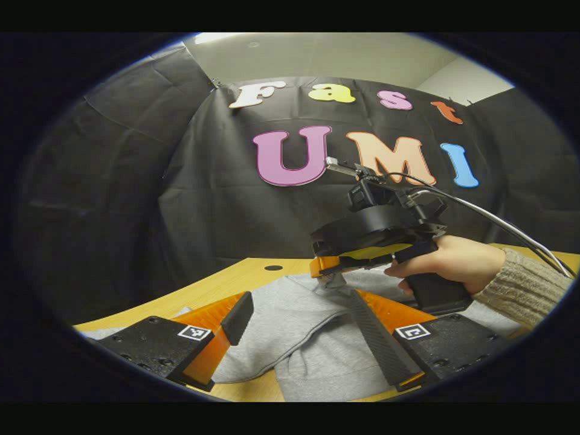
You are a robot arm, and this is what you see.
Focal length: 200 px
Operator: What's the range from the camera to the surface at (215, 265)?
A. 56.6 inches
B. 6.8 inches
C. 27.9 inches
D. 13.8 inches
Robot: C
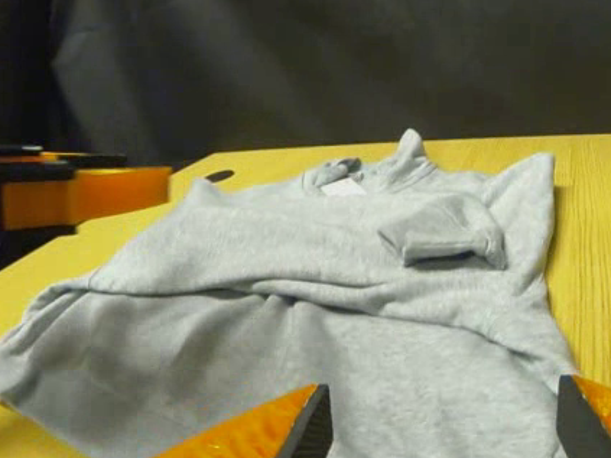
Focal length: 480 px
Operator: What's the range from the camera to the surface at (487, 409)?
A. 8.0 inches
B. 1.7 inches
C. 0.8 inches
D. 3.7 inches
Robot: A
